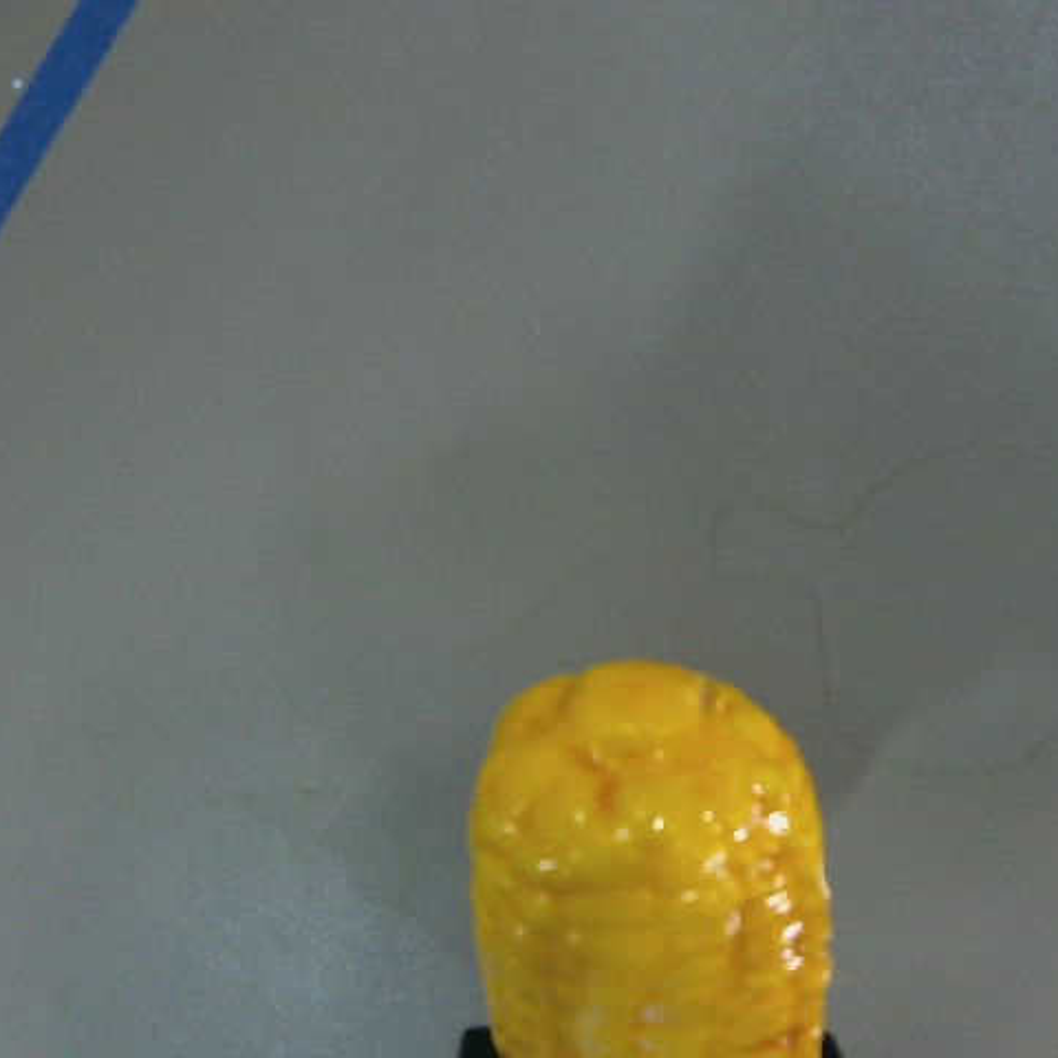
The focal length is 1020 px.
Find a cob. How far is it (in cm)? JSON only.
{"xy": [653, 880], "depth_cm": 12.6}
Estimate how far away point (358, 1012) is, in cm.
22.3
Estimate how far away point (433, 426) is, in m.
0.201
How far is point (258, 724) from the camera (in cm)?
21.5
